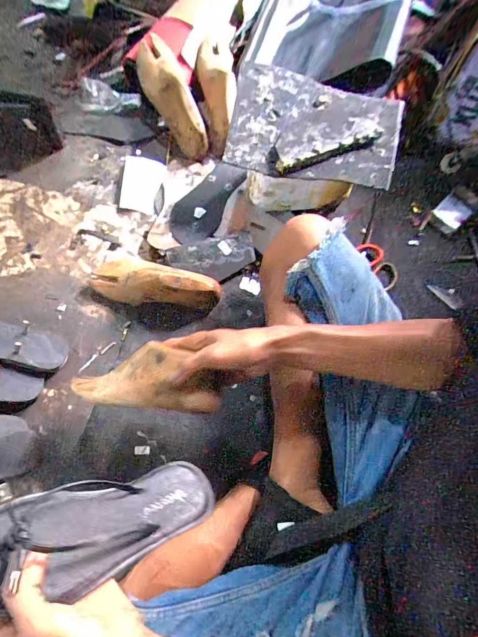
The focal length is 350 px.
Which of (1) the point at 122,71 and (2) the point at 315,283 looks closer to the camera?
(2) the point at 315,283

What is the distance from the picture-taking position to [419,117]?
0.790m

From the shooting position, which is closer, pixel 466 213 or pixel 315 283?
pixel 315 283

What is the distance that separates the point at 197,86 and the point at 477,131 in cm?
55.3

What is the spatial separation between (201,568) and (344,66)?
39.64 inches

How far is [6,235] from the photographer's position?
0.659 meters

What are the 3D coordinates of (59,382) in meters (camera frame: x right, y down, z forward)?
(-0.309, 0.113, 0.546)

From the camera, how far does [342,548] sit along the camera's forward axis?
0.392 m

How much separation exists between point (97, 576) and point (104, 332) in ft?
1.340

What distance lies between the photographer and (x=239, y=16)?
85.5 centimetres

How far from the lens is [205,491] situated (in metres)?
0.353

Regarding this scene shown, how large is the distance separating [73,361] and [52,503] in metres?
0.325

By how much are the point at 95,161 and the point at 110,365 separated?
1.489 ft

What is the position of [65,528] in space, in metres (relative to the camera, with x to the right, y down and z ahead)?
(-0.154, 0.187, 0.262)

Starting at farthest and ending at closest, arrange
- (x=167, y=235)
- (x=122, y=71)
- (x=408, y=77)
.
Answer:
(x=122, y=71), (x=408, y=77), (x=167, y=235)

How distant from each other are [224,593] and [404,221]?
28.38 inches

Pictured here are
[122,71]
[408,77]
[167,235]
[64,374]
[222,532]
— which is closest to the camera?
[222,532]

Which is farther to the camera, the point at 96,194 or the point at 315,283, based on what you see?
the point at 96,194

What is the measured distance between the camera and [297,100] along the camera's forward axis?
0.662 m

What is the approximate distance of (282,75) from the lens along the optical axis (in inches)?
26.25

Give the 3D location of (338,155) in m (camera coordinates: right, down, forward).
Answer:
(0.142, -0.236, 0.618)

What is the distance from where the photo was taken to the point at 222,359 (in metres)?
0.407

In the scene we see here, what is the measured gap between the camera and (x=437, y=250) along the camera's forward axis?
0.760 meters
